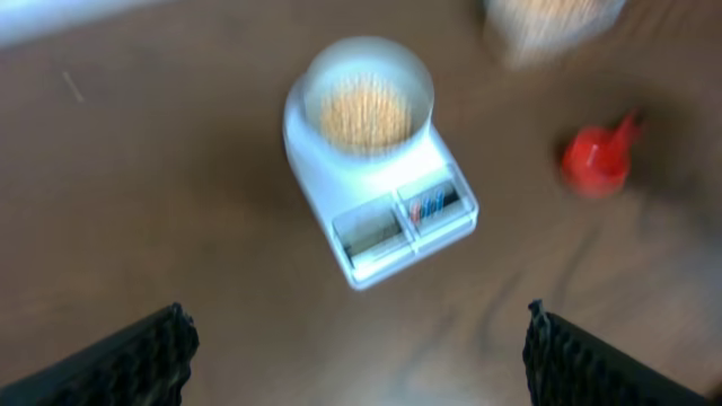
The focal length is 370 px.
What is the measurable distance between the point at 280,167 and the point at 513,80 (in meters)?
0.313

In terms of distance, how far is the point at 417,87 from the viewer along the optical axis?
35.8 centimetres

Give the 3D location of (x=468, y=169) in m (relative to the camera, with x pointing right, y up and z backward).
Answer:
(0.119, 0.038, -0.422)

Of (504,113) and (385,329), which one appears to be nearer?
(385,329)

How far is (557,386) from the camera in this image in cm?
8.7

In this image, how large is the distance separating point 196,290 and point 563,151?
437 millimetres

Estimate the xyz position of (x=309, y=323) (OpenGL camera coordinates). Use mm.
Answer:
(-54, -117, -355)

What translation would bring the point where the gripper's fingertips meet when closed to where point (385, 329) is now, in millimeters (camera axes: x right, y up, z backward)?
(21, -91, -263)

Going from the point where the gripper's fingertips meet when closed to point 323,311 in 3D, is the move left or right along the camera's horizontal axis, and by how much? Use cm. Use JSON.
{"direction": "left", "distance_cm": 4.0}

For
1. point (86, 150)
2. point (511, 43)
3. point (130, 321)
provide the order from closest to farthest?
point (130, 321) < point (86, 150) < point (511, 43)

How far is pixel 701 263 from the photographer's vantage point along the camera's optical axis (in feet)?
1.335

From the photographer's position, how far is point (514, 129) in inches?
17.48

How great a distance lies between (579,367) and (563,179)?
0.399 metres

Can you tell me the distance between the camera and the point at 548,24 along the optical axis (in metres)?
0.425

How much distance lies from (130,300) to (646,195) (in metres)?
0.574

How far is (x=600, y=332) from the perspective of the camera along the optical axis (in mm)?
374

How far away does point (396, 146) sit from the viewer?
0.336 meters

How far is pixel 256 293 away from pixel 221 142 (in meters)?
0.173

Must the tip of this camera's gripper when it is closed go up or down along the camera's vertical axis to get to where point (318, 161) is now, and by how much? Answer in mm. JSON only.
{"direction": "up", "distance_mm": 75}

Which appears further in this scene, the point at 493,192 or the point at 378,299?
the point at 493,192

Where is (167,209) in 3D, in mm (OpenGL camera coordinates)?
(-206, -7, -380)

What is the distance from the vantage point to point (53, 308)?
341 millimetres

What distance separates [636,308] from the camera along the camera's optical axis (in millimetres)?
385

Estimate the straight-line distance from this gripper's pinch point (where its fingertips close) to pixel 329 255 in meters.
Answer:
0.285

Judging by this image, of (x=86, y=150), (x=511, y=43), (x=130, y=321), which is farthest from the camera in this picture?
(x=511, y=43)

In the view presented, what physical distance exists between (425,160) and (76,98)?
40.1 cm

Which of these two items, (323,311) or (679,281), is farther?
(679,281)
